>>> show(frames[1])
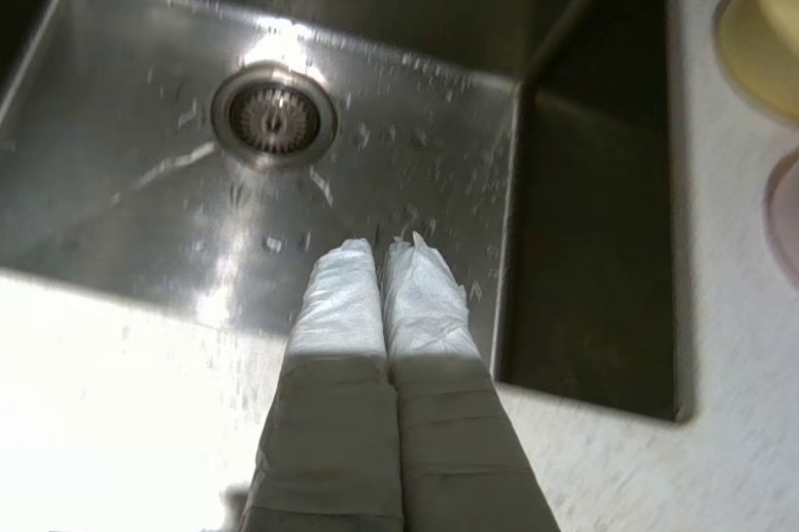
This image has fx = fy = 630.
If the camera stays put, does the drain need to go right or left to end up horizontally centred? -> right
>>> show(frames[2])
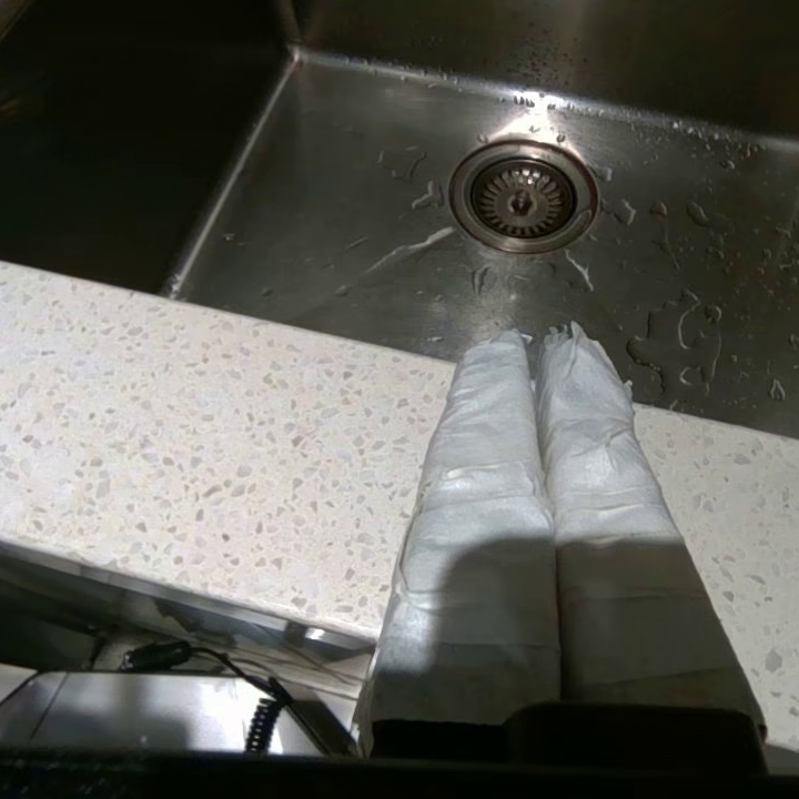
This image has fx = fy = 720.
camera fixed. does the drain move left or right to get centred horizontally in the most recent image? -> left
